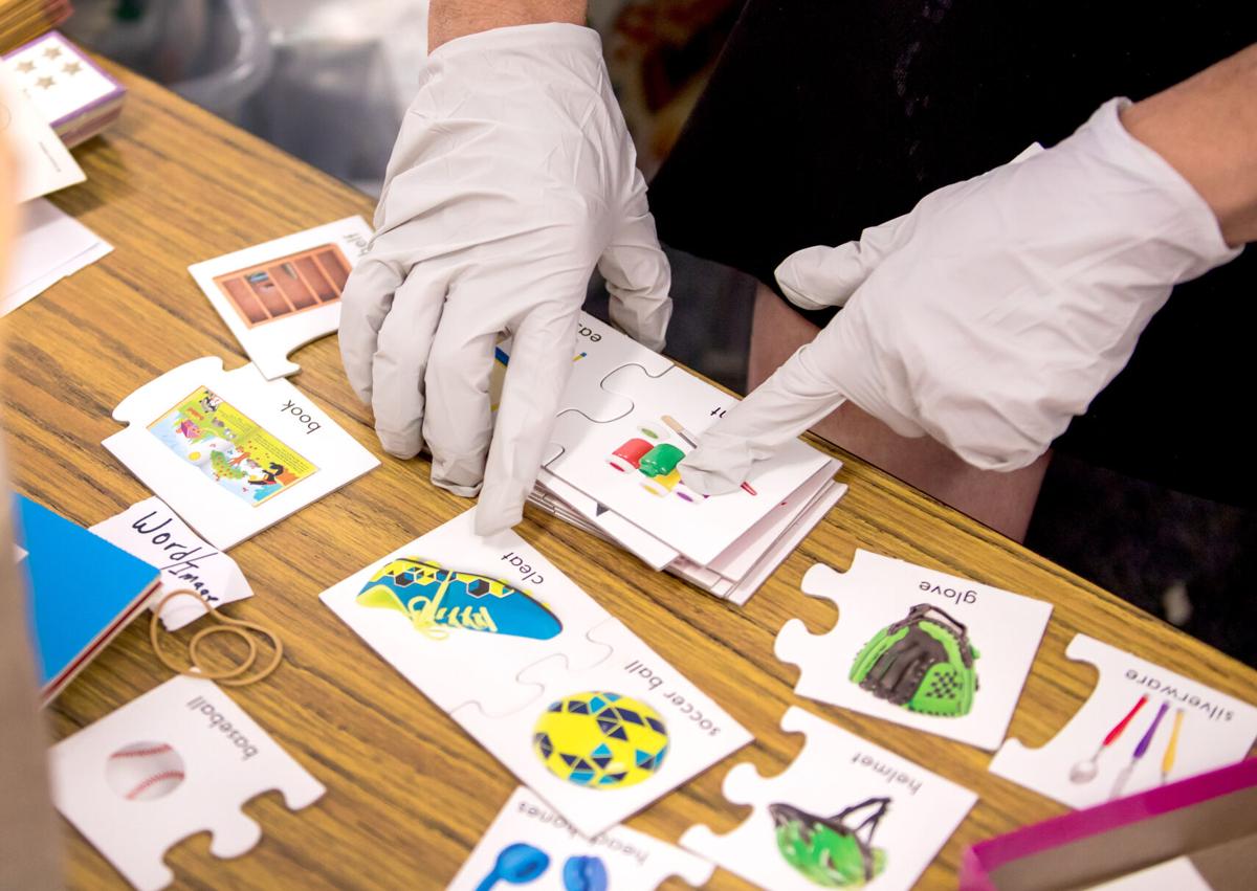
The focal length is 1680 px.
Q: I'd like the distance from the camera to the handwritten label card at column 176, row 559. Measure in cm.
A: 56.7cm.
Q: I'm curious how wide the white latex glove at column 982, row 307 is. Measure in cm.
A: About 9.5cm.
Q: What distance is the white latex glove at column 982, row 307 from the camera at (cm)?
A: The depth is 57.7cm.
